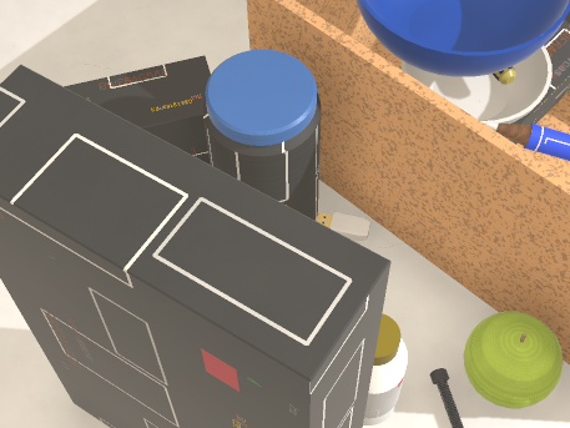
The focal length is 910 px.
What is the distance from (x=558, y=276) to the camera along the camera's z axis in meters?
0.591

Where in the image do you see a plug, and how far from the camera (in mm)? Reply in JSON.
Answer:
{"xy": [346, 225], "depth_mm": 707}

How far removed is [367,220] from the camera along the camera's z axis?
2.329ft

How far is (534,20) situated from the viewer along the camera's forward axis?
0.651 m

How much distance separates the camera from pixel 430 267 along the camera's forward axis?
0.697 metres

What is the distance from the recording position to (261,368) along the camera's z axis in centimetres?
35.2

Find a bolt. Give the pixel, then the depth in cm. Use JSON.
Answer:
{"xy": [449, 404], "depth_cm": 62.8}

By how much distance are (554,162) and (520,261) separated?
16.5cm

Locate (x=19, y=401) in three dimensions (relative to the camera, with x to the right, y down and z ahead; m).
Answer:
(-0.189, 0.133, 0.644)

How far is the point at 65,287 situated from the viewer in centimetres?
42.5

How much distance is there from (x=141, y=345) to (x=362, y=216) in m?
0.330

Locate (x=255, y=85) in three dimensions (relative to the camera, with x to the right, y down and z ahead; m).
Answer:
(-0.020, -0.085, 0.600)

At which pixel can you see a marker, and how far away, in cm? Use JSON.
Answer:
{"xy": [565, 146], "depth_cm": 61.8}

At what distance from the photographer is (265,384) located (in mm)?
364

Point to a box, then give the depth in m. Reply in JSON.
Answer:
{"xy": [175, 296], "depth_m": 0.351}

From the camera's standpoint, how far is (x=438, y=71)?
0.610 metres
